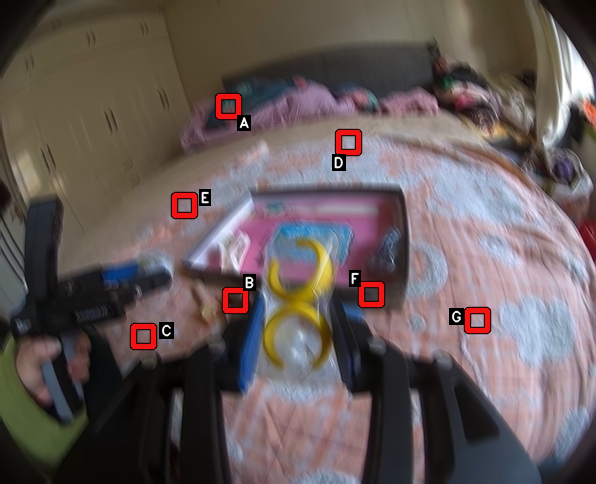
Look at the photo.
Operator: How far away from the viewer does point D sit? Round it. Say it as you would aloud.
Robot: Seventy-four centimetres.
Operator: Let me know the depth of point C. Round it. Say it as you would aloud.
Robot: Twenty-seven centimetres.
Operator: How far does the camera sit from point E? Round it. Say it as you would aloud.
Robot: Sixty-two centimetres.
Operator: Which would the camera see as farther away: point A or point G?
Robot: Point A.
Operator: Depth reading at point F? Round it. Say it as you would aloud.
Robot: Twenty-two centimetres.
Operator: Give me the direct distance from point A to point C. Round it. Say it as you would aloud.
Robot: One hundred fifty-five centimetres.
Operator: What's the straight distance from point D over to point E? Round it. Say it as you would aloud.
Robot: Fifty-nine centimetres.
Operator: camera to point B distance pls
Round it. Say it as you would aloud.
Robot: Twenty-seven centimetres.
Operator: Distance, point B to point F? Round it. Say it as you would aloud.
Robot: Sixteen centimetres.
